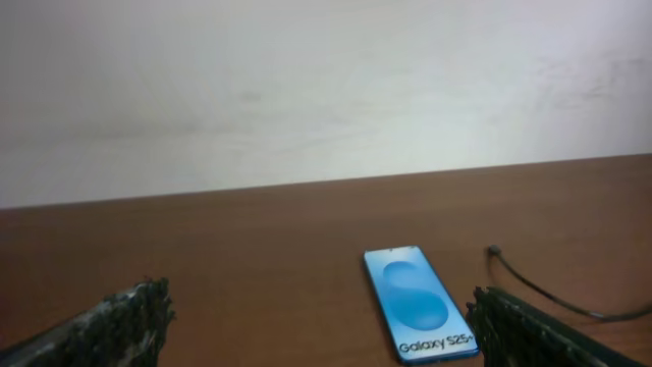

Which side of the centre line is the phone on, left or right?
right
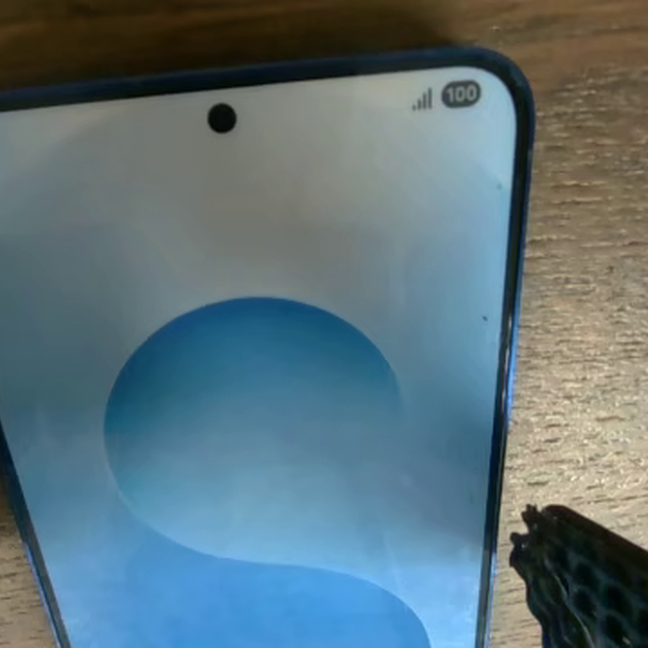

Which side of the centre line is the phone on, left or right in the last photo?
left
